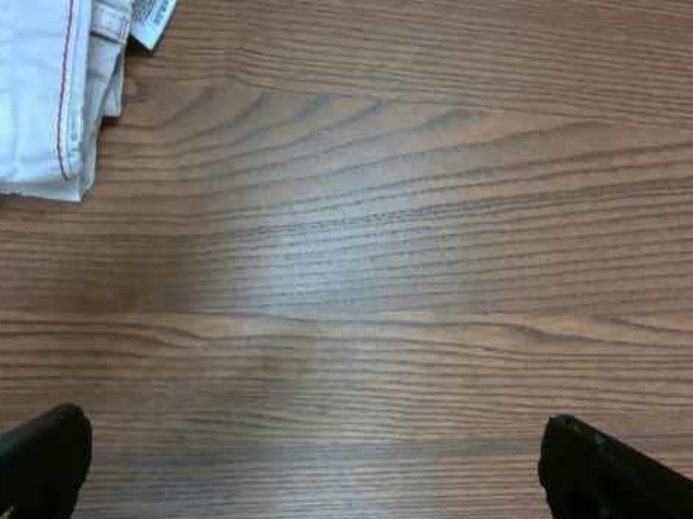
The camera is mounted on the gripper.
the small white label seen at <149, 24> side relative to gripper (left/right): left
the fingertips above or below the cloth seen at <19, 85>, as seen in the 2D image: below
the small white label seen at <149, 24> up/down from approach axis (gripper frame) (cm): 7.7 up
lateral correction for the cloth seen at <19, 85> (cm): 10.7 to the left
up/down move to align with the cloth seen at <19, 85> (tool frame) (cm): 5.6 up
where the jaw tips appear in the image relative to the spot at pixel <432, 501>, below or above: above
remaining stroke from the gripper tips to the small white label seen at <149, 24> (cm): 19.4
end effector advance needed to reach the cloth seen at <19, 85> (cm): 11.0
